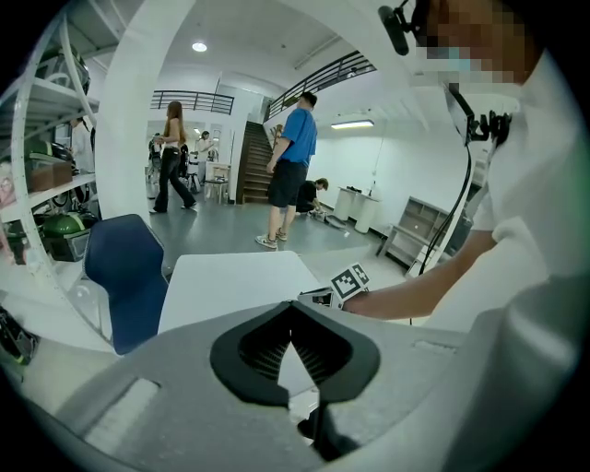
| the table at <235, 288> depth from viewpoint (cm) | 50.7 |
| pixel <210, 276> depth estimate (cm) | 52.1 |
| pixel <378, 127> camera range (cm) | 244.7 |
| closer: pixel <376, 220> or pixel <261, 304> | pixel <261, 304> |
